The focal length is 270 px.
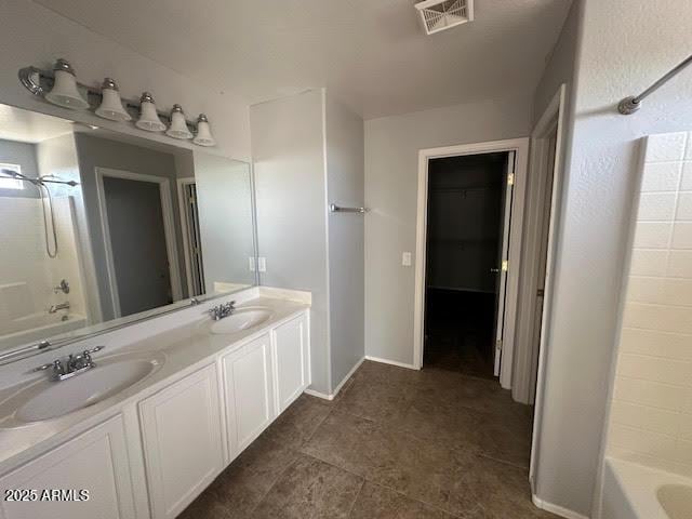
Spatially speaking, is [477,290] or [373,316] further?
[477,290]

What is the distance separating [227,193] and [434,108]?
1904mm

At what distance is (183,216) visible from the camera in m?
1.89

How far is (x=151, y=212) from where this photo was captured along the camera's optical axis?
173 centimetres

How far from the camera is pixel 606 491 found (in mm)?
1265

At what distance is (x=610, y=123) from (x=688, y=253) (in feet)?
2.02

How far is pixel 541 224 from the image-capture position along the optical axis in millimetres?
2027

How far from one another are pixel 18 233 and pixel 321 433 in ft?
6.60

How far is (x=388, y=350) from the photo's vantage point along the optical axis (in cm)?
289

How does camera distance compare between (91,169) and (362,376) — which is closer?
(91,169)

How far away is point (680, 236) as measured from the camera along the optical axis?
1.11 meters

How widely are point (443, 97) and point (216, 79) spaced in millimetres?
1691

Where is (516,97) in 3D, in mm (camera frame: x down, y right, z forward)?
(-1260, 1328, 2133)

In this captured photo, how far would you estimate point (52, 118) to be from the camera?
50.2 inches

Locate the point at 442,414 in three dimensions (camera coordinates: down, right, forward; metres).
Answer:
(1.21, 0.76, 2.13)

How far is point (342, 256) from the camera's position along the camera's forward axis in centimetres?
236

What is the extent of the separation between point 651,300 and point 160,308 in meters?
2.55

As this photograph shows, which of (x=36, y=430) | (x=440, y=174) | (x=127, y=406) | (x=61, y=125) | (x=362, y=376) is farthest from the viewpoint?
(x=440, y=174)

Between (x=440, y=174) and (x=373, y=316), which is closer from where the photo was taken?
(x=373, y=316)

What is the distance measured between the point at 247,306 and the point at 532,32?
2499 millimetres

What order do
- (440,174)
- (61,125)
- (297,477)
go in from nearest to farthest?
(61,125), (297,477), (440,174)

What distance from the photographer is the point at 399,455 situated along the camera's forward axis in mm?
1767

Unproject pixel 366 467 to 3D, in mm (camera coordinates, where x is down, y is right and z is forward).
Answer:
(1279, 123, 1681)
